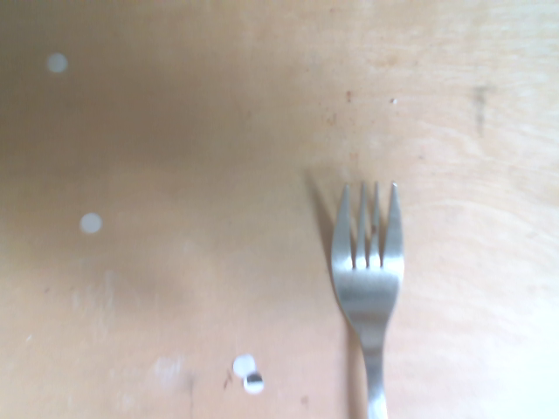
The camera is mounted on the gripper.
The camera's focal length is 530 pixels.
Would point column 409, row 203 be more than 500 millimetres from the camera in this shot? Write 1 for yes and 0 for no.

0

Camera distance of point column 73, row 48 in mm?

Looks like 211 millimetres.

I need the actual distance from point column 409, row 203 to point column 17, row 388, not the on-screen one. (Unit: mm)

Just about 173 millimetres.

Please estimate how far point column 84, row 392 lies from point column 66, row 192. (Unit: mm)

~80 millimetres

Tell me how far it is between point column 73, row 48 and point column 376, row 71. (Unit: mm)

They're about 120 millimetres apart.

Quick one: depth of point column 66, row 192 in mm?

Approximately 212 millimetres.

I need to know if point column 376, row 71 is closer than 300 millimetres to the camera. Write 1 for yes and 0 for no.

1

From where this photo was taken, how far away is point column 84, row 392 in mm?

Close to 213 millimetres.

